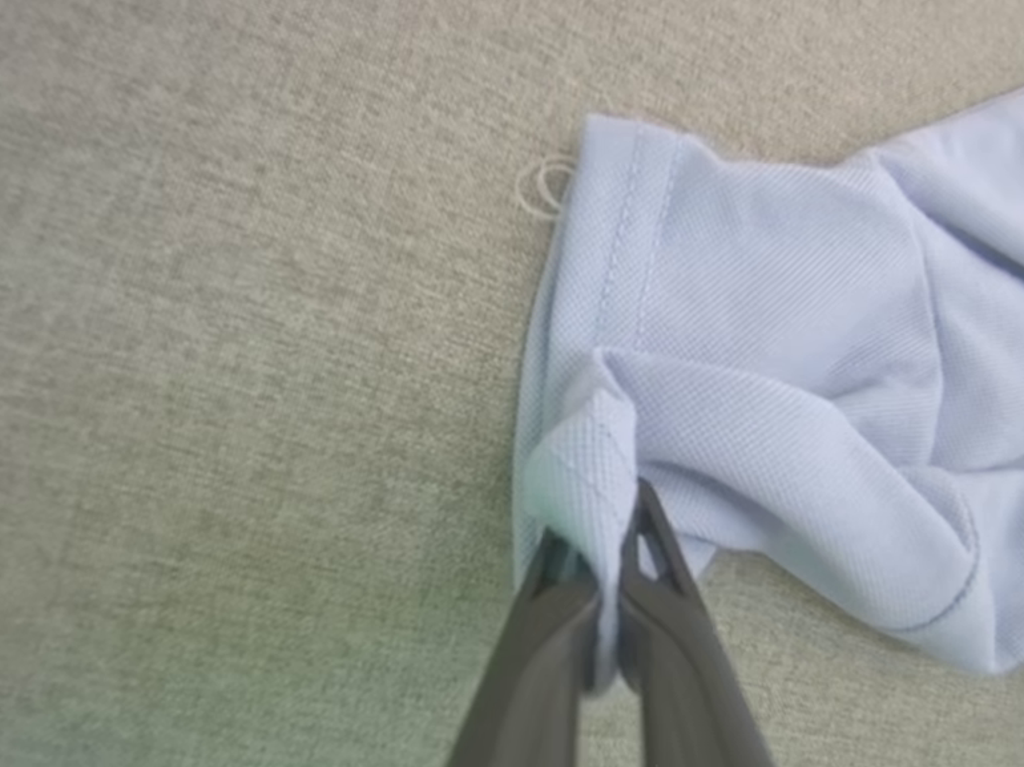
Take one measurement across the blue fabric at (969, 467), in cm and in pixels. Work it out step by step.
Actual span ≈ 12.7 cm
Opposite edges: (920, 131), (1000, 672)
Span in the image = sqrt((1000 - 920)^2 + (672 - 131)^2) = 547 px
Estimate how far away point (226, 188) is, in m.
0.101
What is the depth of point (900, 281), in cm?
13.8
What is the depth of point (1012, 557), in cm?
14.4
